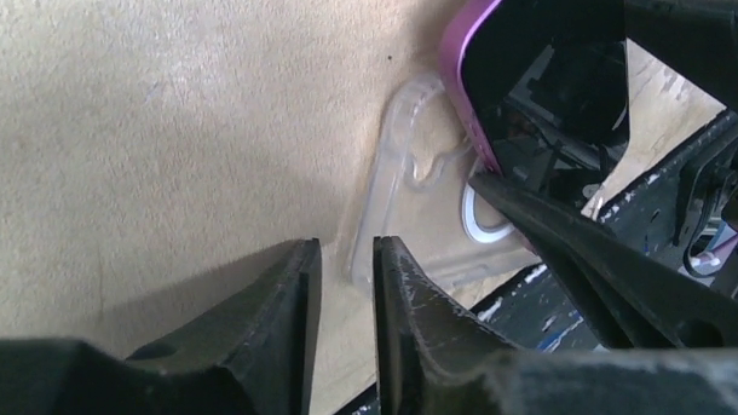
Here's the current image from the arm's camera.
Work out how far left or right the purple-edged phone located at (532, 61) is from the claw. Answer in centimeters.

Right by 5.2 centimeters.

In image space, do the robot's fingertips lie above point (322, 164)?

No.

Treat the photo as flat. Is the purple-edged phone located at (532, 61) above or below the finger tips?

Above.

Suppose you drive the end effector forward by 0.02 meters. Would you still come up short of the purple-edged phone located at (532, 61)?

Yes.

